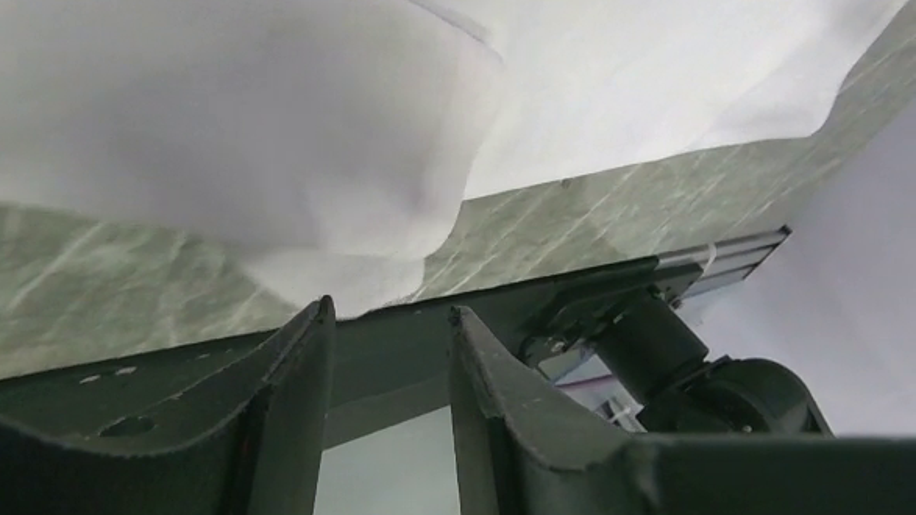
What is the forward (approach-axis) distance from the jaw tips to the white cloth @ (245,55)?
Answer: The white cloth @ (245,55): 4 cm.
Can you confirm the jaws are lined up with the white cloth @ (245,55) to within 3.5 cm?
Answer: no
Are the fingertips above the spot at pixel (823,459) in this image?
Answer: Yes.
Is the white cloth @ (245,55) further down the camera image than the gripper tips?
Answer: No.
